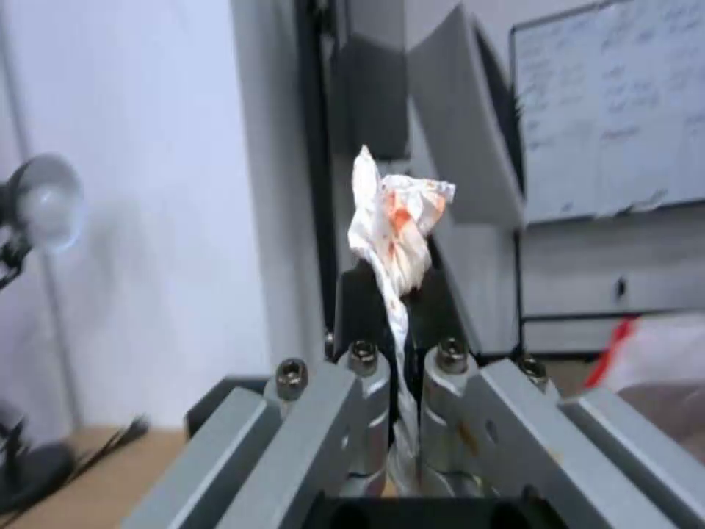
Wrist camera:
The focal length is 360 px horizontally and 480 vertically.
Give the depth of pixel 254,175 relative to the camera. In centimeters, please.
It's 67.4 cm away.
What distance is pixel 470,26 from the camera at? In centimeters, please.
Its depth is about 131.2 cm.
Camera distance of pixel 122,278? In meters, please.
Looks like 0.761 m.
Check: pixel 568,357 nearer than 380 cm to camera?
Yep.
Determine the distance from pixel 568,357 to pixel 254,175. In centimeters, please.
About 264.5 cm.
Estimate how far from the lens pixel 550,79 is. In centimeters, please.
It's 229.8 cm away.
